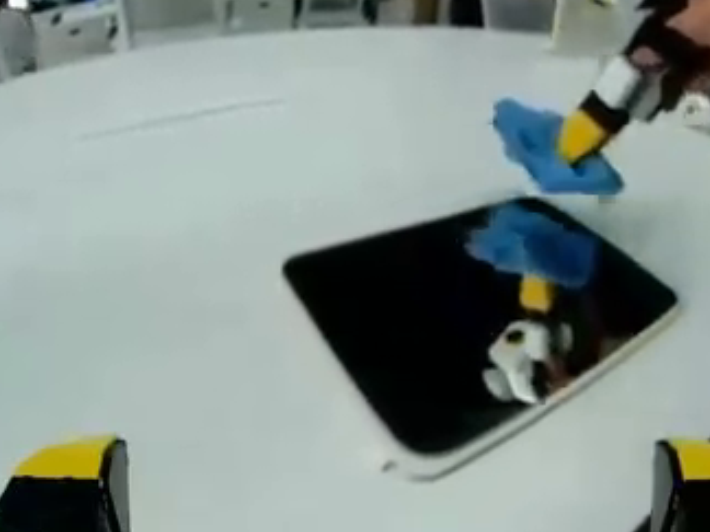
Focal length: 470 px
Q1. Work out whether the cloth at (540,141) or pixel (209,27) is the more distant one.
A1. pixel (209,27)

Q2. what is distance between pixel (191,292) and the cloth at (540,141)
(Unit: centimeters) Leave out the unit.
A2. 26.9

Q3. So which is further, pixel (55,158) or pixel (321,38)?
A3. pixel (321,38)

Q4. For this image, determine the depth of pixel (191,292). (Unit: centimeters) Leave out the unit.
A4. 27.1

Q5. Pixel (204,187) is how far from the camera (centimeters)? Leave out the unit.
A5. 37.9

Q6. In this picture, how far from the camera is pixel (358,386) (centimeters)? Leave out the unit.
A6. 21.7

